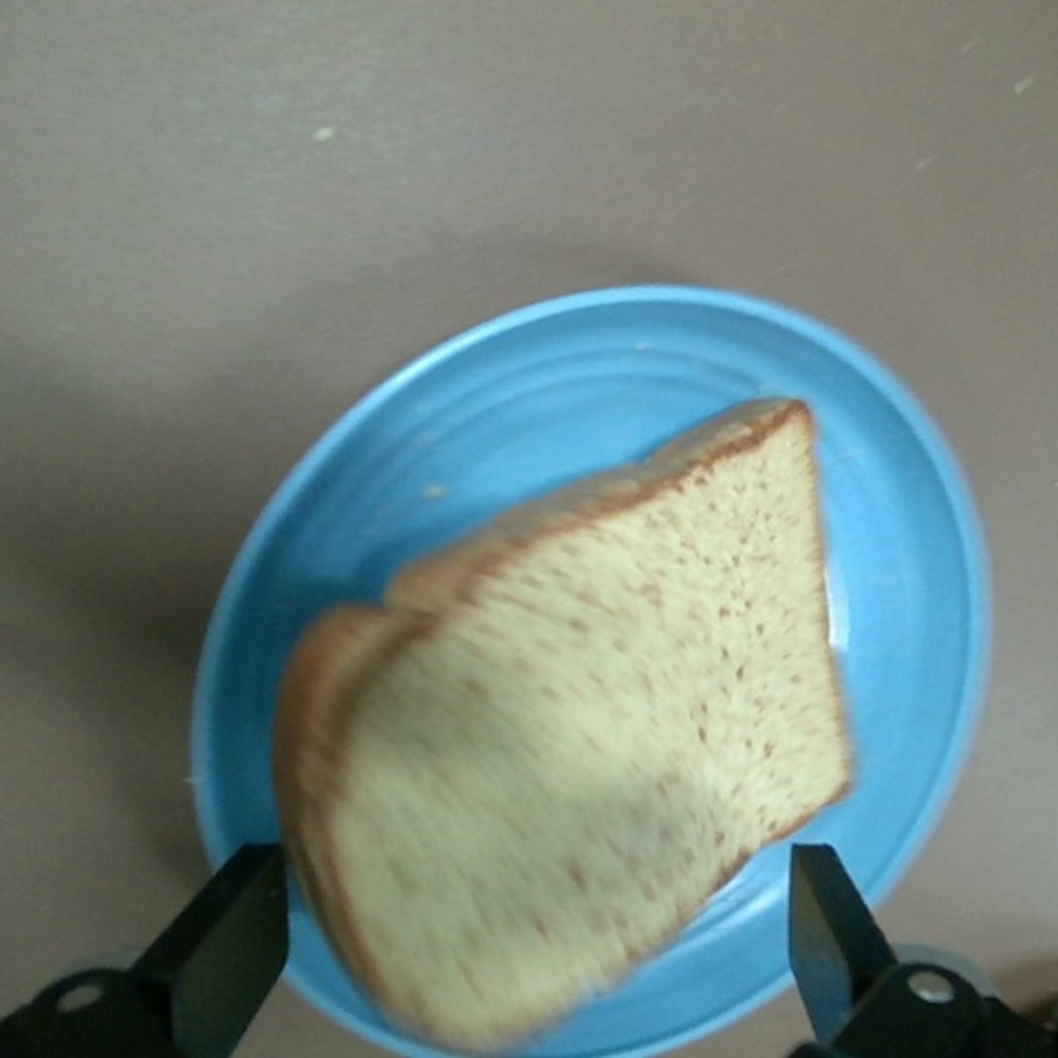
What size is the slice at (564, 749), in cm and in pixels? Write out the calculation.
True size ≈ 13.1 cm
Opposite edges: (303, 887), (826, 612)
Size in pixels = √((826 - 303)² + (887 - 612)²) = 591 px
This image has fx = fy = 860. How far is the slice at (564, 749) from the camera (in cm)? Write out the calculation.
Distance = focal length · true size / size in pixels = 860 · 13.1 / 591 = 19.1 cm
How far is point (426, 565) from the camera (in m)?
0.18
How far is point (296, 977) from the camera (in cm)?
19.3
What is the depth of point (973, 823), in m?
0.29
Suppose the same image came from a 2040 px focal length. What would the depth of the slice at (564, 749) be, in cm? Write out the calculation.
Distance = focal length · true size / size in pixels = 2040 · 13.1 / 591 = 45.2 cm
